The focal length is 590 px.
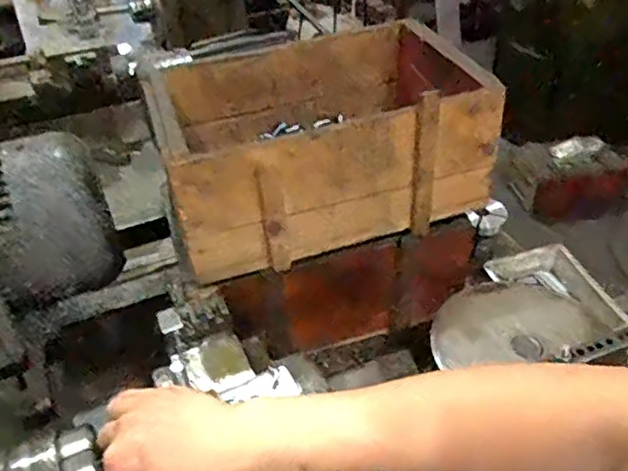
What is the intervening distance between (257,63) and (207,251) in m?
0.279

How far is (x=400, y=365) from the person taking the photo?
607 millimetres

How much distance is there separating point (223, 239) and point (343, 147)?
155 millimetres

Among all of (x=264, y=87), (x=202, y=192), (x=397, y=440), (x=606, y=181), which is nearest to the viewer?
(x=397, y=440)

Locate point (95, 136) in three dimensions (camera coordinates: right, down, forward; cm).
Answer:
(-46.1, -20.8, 126.5)

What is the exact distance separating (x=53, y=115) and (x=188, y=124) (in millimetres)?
598

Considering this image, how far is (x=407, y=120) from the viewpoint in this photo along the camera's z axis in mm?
597

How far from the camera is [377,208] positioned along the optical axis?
0.665 metres

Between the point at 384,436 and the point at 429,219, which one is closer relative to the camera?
the point at 384,436

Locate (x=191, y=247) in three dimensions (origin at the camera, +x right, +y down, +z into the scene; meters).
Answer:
(-0.125, 0.013, 0.607)

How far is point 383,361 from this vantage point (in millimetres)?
607

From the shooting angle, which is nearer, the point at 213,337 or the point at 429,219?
the point at 213,337

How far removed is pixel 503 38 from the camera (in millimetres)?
2540

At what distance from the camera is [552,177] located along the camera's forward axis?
2267mm

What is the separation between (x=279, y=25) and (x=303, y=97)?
0.614 metres

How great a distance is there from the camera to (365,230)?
67.9cm

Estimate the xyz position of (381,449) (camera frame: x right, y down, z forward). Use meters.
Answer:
(0.039, 0.122, 0.335)

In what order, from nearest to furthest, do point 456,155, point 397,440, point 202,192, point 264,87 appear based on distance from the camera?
point 397,440
point 202,192
point 456,155
point 264,87

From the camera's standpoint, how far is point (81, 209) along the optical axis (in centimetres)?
64.9

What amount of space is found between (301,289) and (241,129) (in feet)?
0.740

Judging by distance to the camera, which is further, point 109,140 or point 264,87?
point 109,140

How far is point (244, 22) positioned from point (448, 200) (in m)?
0.826

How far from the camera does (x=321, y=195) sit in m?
0.625
